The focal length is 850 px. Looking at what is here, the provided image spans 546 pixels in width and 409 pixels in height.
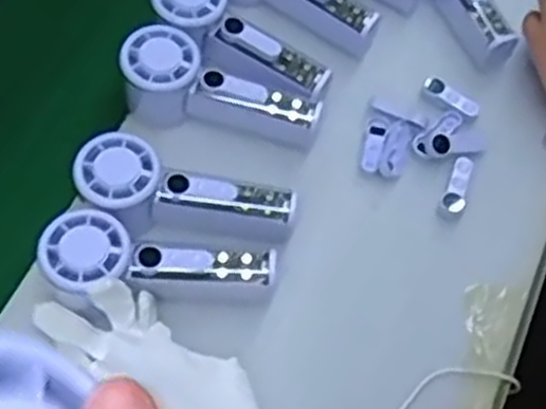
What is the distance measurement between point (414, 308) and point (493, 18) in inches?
9.96

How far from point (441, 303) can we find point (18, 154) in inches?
20.35

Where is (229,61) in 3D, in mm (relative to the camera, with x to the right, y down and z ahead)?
(-34, -112, 661)

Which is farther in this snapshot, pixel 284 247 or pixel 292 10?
pixel 292 10

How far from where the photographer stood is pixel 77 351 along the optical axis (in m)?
0.57

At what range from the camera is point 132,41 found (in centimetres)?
62.8

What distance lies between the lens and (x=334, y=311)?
2.004 ft

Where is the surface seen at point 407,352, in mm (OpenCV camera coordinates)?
(95, 104, 595)

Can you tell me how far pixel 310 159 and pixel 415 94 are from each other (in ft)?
0.35

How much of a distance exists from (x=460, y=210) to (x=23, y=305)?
316 millimetres

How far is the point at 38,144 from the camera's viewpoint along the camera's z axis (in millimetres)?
920

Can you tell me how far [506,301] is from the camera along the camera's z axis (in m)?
0.61

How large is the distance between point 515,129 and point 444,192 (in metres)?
0.09

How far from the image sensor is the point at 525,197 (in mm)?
645

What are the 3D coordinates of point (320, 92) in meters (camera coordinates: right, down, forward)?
(0.037, -0.087, 0.651)

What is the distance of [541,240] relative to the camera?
63.1cm

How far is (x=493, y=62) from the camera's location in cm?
68.2

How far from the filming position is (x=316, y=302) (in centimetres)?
61.3

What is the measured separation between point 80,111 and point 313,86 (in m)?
0.38
